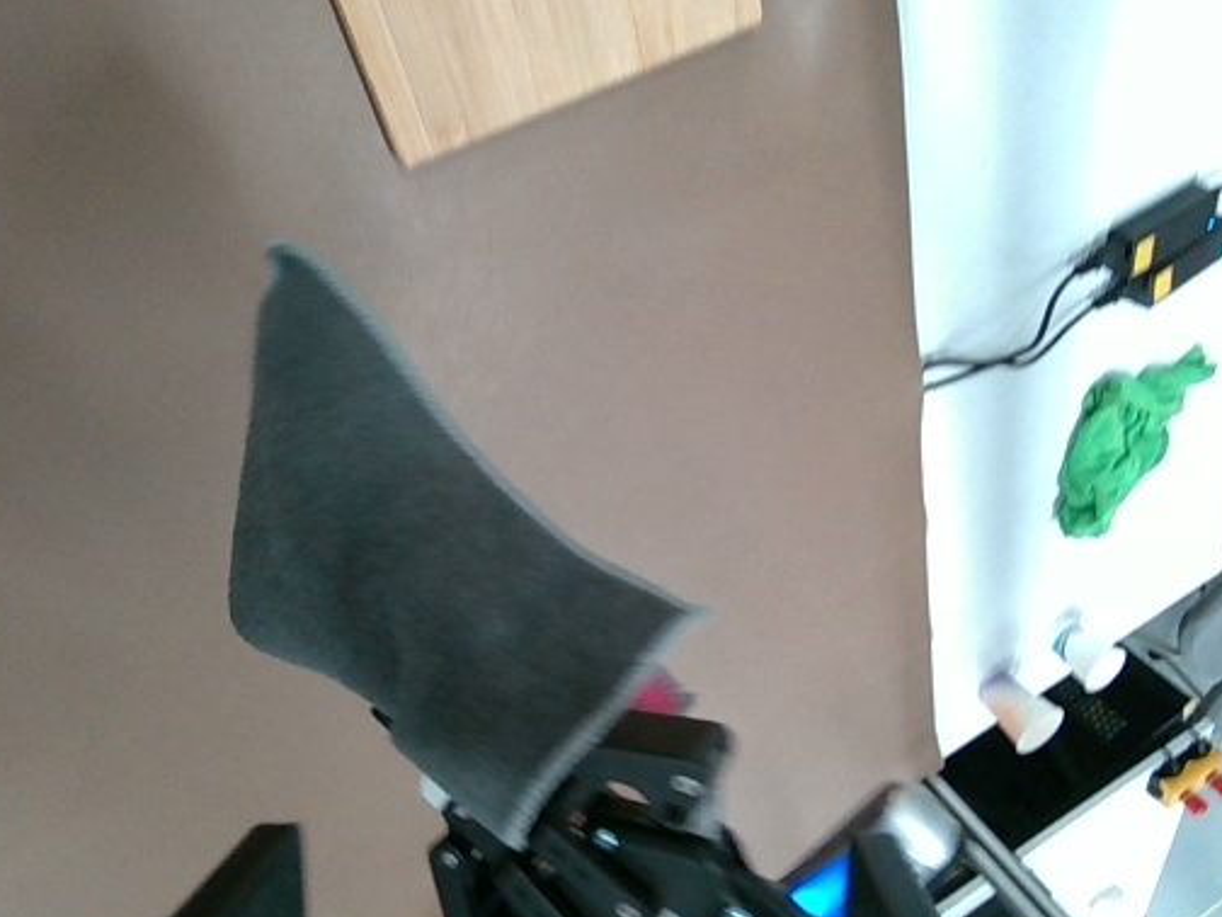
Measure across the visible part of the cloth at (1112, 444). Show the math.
Physical size ~ 21.9 cm
Edge pixels: (1063, 529), (1159, 366)
Size in the image = sqrt((1159 - 1063)**2 + (529 - 366)**2) = 189 px
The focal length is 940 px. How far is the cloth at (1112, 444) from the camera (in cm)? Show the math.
Depth = focal length * physical size / size in the image = 940 * 21.9 / 189 = 108.9 cm
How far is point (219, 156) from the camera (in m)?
0.489
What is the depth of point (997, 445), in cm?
99.4
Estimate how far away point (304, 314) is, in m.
0.298
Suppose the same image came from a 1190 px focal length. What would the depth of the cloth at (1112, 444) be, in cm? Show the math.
Depth = focal length * physical size / size in the image = 1190 * 21.9 / 189 = 137.9 cm
